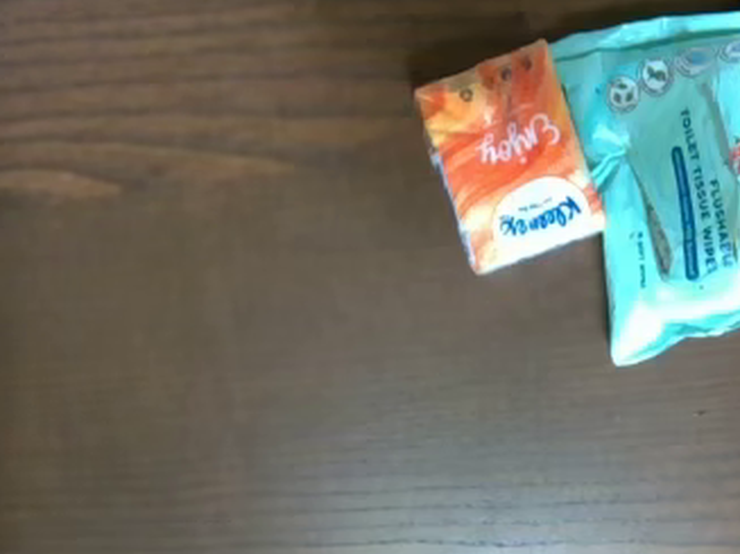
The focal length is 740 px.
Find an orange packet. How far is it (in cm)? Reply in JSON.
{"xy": [508, 152], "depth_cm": 27.1}
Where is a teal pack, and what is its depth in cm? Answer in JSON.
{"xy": [707, 256], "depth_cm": 25.8}
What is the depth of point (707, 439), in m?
0.300
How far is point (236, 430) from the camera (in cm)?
31.1
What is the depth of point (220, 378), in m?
0.311
